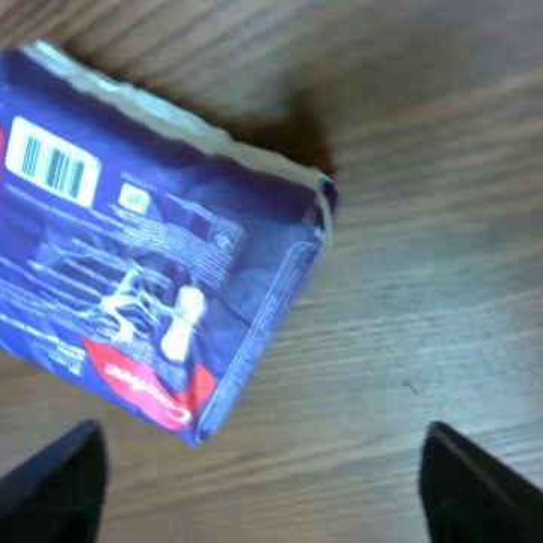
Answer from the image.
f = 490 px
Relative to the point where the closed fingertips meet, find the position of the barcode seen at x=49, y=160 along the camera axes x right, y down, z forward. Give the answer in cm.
(-7.1, -7.1, 6.9)
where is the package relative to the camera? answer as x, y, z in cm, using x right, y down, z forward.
(-3.7, -1.5, 16.6)
